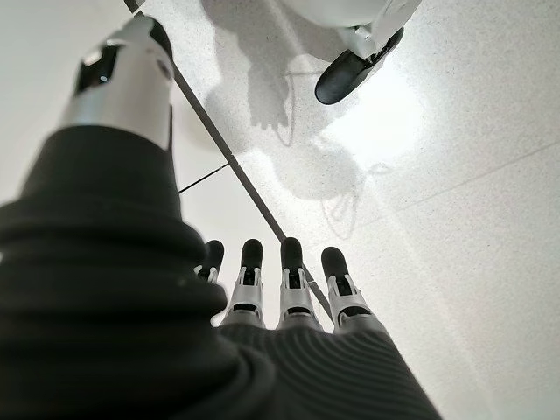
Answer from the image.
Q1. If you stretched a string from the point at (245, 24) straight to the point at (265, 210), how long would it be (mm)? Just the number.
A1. 396

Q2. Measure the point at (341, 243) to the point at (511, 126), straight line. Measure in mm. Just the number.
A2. 386

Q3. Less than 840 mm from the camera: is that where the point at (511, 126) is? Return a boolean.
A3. true

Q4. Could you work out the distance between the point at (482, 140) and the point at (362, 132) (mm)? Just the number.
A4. 215

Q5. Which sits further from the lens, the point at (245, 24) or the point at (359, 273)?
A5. point at (359, 273)

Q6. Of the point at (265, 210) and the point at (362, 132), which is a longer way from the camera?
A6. point at (265, 210)

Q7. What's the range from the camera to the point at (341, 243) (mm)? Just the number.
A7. 651

